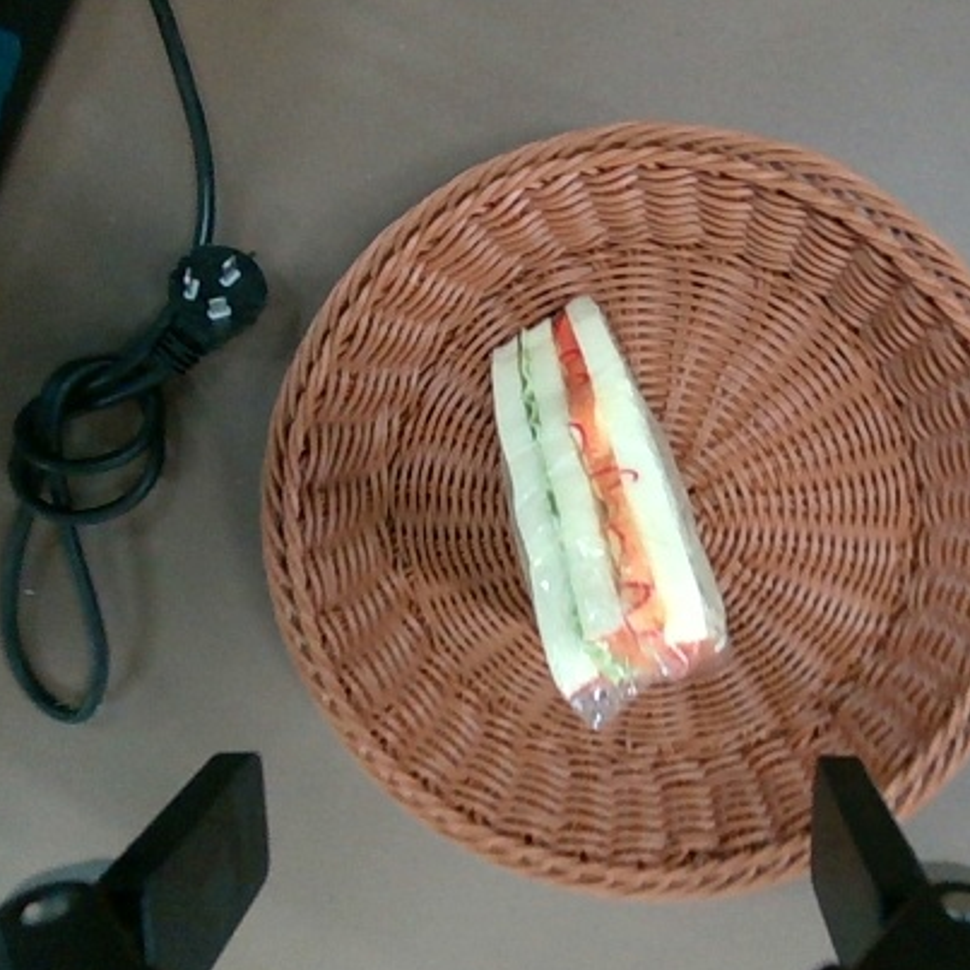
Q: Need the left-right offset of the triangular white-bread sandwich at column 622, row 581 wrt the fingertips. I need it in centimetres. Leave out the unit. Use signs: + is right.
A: +1.5
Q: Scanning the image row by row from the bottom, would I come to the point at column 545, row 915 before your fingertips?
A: yes
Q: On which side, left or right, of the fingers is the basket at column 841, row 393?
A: right
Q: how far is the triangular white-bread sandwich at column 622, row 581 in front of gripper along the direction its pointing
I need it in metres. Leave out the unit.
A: 0.120
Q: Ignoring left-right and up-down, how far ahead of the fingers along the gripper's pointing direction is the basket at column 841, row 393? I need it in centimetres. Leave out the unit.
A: 21.7
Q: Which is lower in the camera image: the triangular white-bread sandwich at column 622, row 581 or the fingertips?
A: the fingertips
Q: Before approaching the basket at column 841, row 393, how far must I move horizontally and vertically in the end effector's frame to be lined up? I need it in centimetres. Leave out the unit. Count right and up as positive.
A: [+10.3, +4.8]
